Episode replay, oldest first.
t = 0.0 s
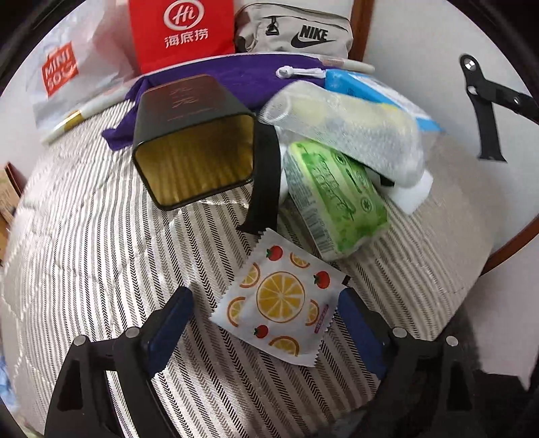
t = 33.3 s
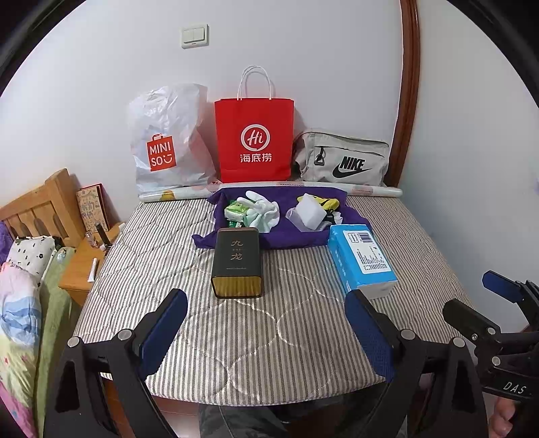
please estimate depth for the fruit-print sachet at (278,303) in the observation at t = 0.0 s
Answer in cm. 11.2 centimeters.
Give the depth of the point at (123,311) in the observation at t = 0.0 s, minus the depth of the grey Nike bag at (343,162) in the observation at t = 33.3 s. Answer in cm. -49.7 centimeters.
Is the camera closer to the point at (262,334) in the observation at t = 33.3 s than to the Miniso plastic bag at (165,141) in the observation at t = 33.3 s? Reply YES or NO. YES.
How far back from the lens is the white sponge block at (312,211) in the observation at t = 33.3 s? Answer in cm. 45.0 centimeters.
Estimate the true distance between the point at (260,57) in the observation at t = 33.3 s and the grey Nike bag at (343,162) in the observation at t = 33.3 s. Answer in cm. 44.5 centimeters.
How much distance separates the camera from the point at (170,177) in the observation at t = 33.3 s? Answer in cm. 53.8 centimeters.
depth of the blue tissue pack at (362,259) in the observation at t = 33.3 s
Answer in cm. 34.0 centimeters.
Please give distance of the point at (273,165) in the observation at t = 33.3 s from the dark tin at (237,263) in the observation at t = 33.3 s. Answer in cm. 40.4 centimeters.
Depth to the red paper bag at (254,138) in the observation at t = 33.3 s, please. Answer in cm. 56.3 centimeters.
